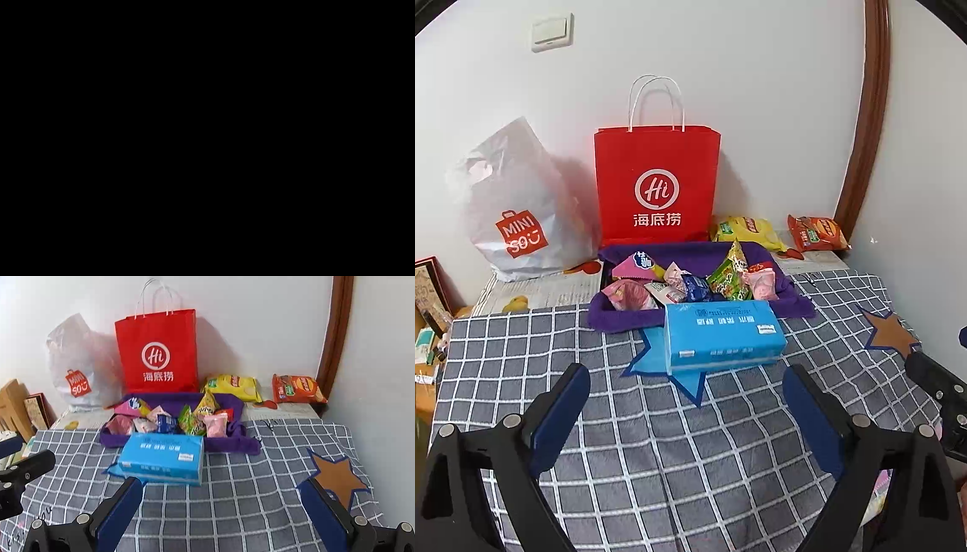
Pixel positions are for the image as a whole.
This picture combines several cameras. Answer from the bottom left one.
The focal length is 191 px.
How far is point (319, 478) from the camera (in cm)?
35.4
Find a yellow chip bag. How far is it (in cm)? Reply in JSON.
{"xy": [234, 388], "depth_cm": 58.7}
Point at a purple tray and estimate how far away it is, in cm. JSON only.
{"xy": [234, 445], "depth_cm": 40.6}
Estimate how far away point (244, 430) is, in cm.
43.9
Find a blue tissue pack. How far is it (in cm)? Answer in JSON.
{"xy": [163, 460], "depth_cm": 31.9}
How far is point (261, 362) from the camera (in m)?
0.63
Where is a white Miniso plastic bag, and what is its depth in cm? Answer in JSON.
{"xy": [75, 366], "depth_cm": 42.2}
